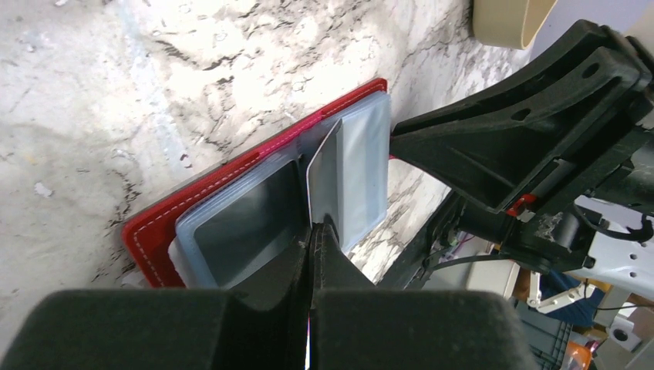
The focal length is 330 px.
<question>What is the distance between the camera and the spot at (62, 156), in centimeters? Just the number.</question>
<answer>8.8</answer>
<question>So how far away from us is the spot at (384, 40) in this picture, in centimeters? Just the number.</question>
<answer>19.1</answer>
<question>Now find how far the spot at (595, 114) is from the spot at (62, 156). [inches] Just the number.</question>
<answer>8.2</answer>
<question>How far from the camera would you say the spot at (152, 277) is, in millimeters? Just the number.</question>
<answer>118</answer>
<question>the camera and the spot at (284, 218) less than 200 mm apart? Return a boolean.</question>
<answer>true</answer>
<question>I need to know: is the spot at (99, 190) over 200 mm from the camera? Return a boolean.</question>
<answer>false</answer>
